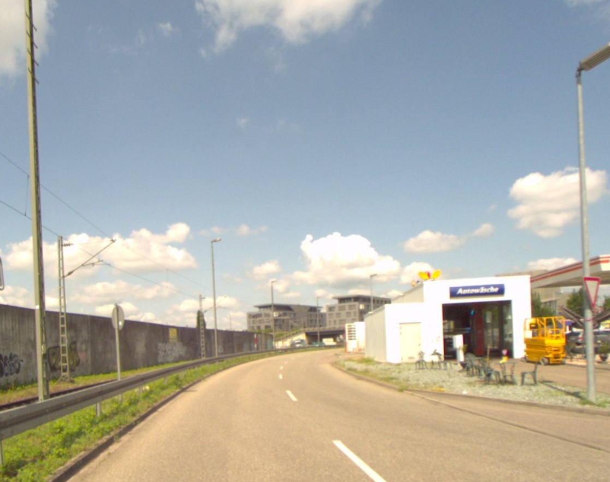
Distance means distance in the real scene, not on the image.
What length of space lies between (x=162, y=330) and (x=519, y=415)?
4001 cm

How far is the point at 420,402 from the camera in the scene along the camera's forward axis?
43.3 feet

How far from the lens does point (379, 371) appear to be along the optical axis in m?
23.7

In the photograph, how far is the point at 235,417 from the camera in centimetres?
1053

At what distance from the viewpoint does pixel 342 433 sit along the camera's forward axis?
870 cm

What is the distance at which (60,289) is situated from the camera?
24067mm

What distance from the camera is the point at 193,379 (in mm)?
19583

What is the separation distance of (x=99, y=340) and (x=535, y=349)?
82.6 ft

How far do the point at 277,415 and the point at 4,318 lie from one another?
55.3 ft

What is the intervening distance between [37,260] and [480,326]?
29.2 m

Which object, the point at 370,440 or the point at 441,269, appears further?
the point at 441,269

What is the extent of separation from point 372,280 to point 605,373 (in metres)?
28.5

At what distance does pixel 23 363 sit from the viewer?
22.2m

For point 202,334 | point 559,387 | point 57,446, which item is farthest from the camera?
point 202,334

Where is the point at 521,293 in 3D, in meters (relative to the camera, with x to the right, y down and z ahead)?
(11.24, 3.09, 29.34)

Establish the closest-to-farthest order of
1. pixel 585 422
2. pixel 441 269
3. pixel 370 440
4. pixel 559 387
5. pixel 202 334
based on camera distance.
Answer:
pixel 370 440 < pixel 585 422 < pixel 559 387 < pixel 441 269 < pixel 202 334

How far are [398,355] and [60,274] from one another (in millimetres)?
18918

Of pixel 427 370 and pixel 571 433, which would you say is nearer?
pixel 571 433

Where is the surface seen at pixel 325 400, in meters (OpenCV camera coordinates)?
(0.54, 4.35, 13.41)

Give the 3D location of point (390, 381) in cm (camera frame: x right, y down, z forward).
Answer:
(306, 520, 1862)

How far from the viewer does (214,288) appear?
39919mm

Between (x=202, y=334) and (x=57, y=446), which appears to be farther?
(x=202, y=334)

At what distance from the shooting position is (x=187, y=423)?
985 centimetres
